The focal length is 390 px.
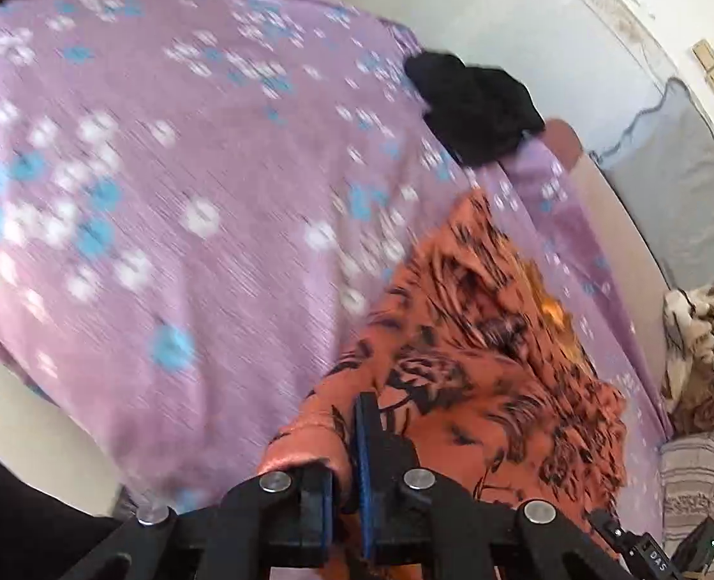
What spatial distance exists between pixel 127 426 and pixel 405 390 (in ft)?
0.503

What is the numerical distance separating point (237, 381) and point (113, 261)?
0.097m

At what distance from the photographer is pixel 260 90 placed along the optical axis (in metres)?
0.324

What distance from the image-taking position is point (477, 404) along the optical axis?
0.234 meters

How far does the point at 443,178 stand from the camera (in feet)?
1.691

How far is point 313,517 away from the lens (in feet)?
0.237

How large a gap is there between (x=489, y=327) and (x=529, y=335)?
61 millimetres

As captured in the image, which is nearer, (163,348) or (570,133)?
(163,348)

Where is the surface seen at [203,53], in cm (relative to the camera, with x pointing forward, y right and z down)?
(30.0, -14.2, -22.5)

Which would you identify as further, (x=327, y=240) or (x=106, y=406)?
(x=327, y=240)

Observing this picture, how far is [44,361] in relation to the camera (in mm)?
161

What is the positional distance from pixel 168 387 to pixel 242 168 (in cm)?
15.1

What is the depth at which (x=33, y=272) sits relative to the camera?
15.6cm

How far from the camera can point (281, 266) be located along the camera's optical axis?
0.761 feet

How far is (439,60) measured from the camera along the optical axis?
59.8cm

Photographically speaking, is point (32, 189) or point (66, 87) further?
point (66, 87)

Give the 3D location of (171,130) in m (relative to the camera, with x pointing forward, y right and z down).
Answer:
(0.225, -0.122, -0.108)
